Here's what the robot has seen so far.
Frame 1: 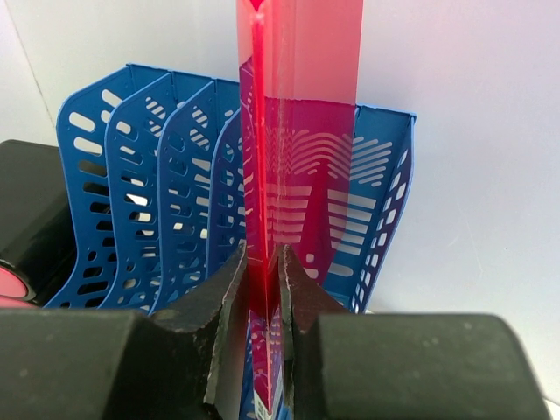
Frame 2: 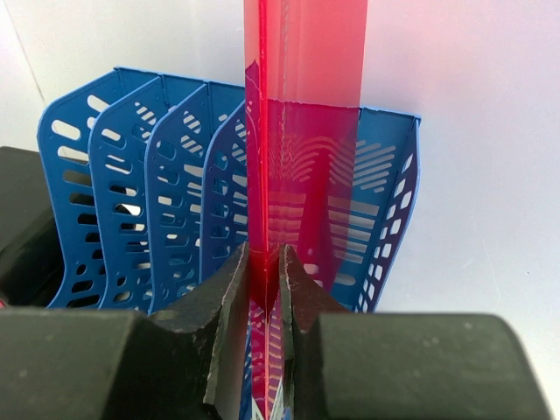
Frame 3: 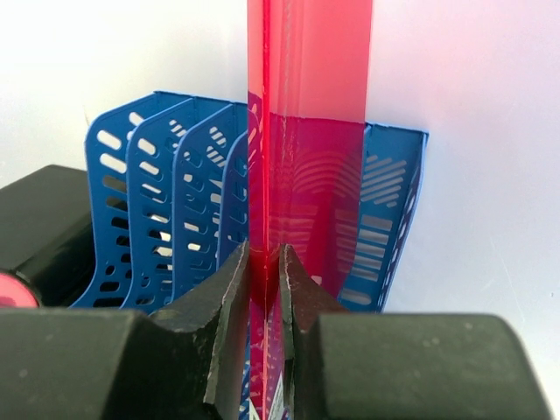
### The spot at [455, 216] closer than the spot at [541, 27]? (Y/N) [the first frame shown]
N

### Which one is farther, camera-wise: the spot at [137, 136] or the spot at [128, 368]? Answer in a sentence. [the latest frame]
The spot at [137, 136], it's more distant.

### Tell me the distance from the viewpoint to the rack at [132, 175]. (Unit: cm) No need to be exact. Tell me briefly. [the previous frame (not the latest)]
Depth: 34 cm.

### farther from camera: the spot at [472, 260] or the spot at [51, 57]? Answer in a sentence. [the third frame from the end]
The spot at [51, 57] lies farther out.

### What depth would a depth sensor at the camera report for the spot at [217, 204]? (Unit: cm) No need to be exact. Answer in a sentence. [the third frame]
I'd estimate 38 cm.

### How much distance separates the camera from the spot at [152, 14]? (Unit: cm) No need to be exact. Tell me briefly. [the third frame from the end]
Roughly 43 cm.

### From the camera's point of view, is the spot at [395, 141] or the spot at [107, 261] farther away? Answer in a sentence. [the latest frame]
It's the spot at [107, 261].

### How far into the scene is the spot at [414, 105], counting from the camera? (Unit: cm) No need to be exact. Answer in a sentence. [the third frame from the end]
The depth is 34 cm.

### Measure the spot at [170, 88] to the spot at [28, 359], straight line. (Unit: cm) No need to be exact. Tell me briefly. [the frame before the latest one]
Estimated: 36 cm.

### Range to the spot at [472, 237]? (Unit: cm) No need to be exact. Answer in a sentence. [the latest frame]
It's about 35 cm away.

